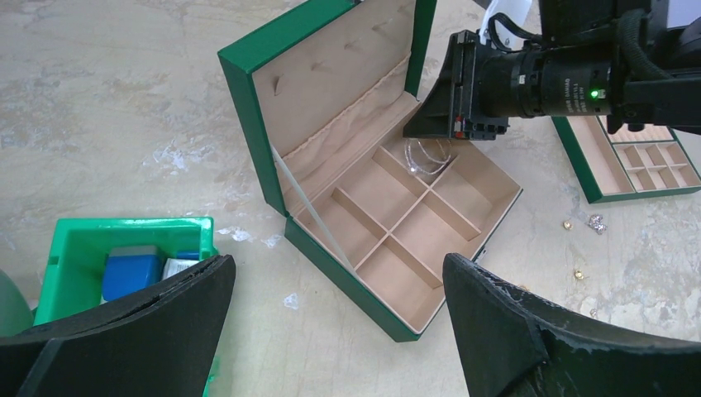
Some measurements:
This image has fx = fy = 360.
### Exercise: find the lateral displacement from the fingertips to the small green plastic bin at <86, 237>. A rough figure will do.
221 millimetres to the left.

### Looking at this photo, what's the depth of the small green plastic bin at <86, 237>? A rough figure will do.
It's roughly 298 millimetres from the lens.

